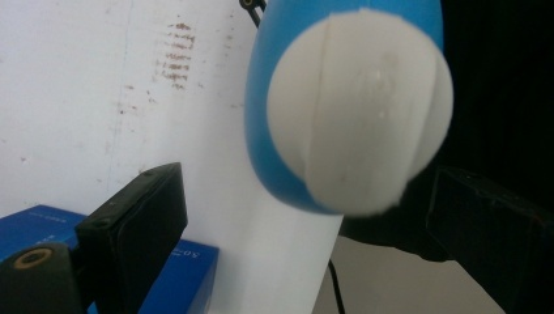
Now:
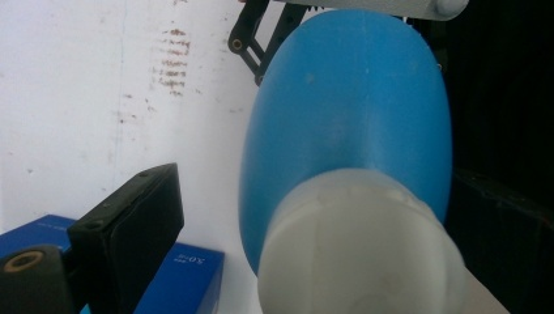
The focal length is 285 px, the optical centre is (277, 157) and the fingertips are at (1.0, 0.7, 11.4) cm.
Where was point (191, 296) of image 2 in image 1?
[186, 288]
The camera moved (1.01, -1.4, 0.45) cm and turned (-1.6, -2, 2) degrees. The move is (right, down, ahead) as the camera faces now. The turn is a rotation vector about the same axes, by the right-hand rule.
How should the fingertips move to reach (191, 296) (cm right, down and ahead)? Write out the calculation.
In image 1: (186, 288)
Lens distortion: small
Corrected for the turn = (186, 288) rotated by (1.6, 2, -2) degrees = (202, 280)
Disparity in y = 280 − 296 = -16 px
Pixels from centre = 280 − 157 = 123 px
Depth = (focal length × move down − pixels from centre × move ahead) ÷ disparity = (285 × (-1.4) − 123 × 0.45) ÷ (-16) = (-399 − 55.35) ÷ (-16) = -454.35 ÷ (-16) = 28.4 cm
Right of the camera ≈ -8.6 cm
Down from the camera ≈ 14.0 cm
From the fingertips = (right, down, depth) − fingertips = (-8.6, 14.0, 28.4) − (1.0, 0.7, 11.4) = (-9.6, 13.3, 17.0) cm
Between the fingers? no
